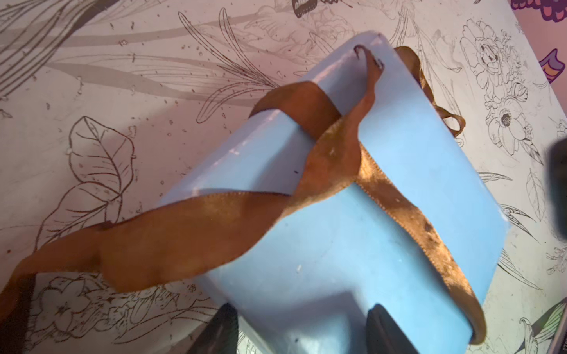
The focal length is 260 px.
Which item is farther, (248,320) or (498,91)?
(498,91)

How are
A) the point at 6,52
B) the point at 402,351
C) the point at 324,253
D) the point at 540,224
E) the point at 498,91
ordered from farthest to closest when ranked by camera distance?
the point at 498,91
the point at 540,224
the point at 6,52
the point at 324,253
the point at 402,351

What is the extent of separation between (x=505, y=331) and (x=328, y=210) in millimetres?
264

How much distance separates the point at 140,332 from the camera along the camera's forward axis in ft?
0.453

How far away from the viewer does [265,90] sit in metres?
0.191

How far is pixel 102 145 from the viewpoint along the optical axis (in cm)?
14.9

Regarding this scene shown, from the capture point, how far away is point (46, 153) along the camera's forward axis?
14.0 centimetres

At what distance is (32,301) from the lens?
0.127 meters

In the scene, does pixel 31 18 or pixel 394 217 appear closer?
pixel 394 217

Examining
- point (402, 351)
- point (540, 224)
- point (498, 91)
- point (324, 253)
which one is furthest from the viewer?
point (498, 91)

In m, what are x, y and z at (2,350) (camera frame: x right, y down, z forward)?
(-0.113, 0.066, 0.118)

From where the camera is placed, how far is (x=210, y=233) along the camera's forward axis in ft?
0.262

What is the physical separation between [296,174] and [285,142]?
0.011m

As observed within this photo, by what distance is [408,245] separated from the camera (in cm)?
10.5

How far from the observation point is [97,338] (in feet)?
0.434

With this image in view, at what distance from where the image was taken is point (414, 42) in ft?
0.880

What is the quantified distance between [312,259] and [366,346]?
35 millimetres

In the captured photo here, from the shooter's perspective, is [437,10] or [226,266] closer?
[226,266]

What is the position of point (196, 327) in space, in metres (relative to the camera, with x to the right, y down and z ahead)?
(-0.045, 0.075, 0.147)

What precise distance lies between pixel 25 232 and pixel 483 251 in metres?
0.219

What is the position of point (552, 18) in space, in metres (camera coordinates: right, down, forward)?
(0.426, -0.235, 0.376)

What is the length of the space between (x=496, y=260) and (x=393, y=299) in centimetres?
7.5
